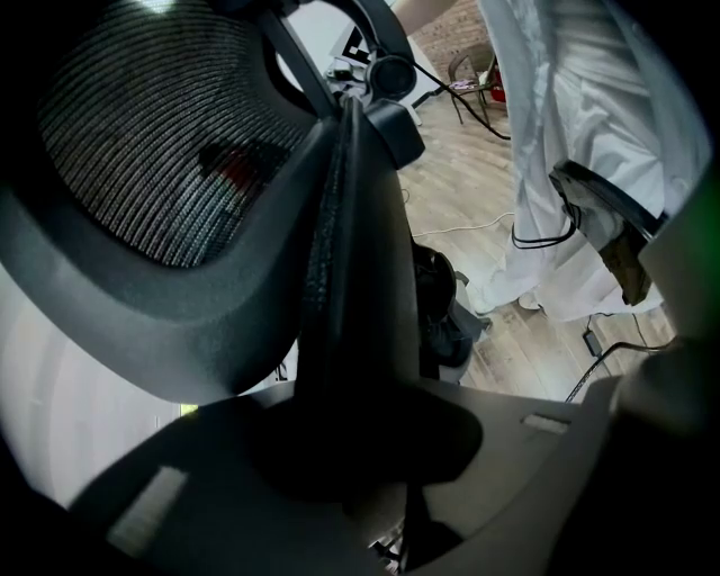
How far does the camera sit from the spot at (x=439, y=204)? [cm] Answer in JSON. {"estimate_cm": 122.9}
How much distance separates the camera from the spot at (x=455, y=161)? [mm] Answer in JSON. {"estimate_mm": 1217}
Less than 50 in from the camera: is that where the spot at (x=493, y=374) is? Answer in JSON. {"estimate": true}
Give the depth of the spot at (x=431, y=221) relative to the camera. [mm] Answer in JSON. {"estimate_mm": 1238}
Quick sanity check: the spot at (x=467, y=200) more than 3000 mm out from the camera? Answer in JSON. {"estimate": false}
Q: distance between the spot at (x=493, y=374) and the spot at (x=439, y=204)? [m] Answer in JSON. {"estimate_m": 1.253}
